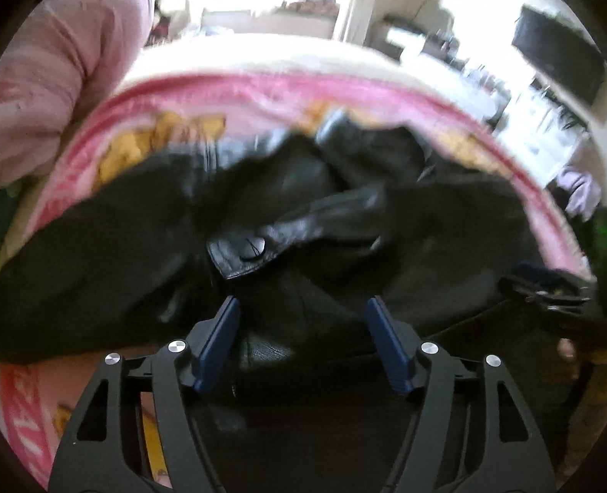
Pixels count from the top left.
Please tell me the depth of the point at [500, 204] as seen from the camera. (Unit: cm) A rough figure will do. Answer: 22 cm
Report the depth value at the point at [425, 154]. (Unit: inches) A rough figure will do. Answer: 10 in
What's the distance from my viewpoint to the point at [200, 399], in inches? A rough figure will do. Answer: 2 in
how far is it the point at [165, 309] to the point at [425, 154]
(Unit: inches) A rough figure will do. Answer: 13 in
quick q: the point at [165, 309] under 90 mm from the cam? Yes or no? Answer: no
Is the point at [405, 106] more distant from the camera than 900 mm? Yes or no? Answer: no
